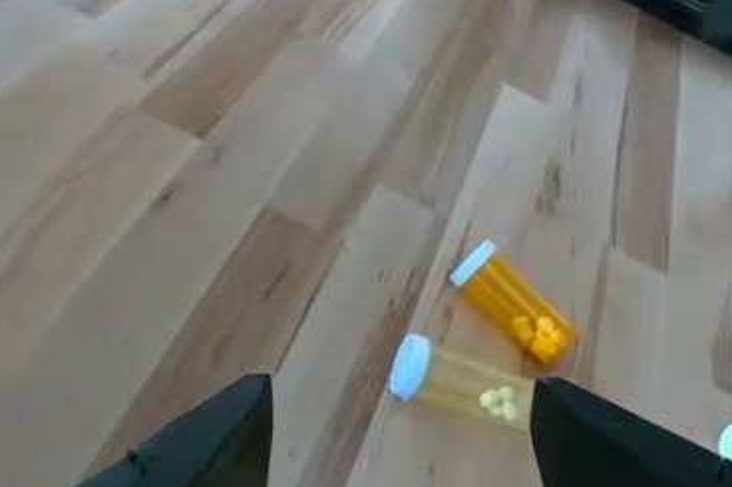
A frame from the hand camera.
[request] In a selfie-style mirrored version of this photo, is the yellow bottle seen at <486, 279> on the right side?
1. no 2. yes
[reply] 1
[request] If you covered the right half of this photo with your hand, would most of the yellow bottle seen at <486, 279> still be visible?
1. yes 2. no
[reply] 2
